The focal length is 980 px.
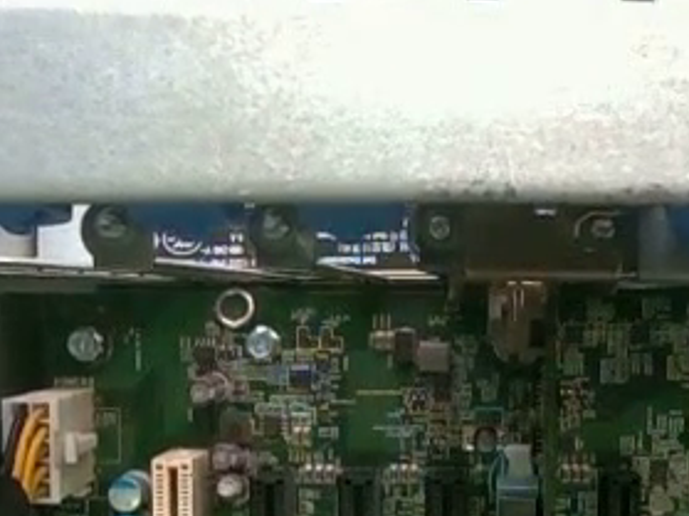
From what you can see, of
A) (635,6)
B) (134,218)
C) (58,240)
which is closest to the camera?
(635,6)

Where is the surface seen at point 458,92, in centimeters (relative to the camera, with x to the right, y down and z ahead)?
(0.9, -1.3, 8.1)

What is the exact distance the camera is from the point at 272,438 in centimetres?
23.4

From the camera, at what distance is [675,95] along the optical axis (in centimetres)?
7.9

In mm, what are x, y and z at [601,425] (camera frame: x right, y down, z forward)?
(61, 40, 223)

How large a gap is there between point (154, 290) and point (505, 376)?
0.085 m

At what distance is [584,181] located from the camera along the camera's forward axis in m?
0.079

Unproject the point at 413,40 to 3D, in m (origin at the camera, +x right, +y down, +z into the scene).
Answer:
(0.006, -0.018, 0.082)

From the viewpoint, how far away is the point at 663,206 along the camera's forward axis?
0.081m

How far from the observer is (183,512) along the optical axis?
224 millimetres

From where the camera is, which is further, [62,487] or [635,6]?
[62,487]

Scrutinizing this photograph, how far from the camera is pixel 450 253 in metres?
0.122

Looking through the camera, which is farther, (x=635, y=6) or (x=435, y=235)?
(x=435, y=235)

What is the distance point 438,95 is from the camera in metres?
0.081

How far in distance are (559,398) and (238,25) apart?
6.35 inches

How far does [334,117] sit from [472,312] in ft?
0.498

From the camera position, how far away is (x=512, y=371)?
0.227 meters

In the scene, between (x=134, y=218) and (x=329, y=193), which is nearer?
(x=329, y=193)

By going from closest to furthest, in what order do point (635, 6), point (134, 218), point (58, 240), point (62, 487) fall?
point (635, 6), point (134, 218), point (58, 240), point (62, 487)

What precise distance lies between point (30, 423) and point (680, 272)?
0.150 meters

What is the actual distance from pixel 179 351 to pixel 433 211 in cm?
13.0

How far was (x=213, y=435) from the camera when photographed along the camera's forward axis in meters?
0.235
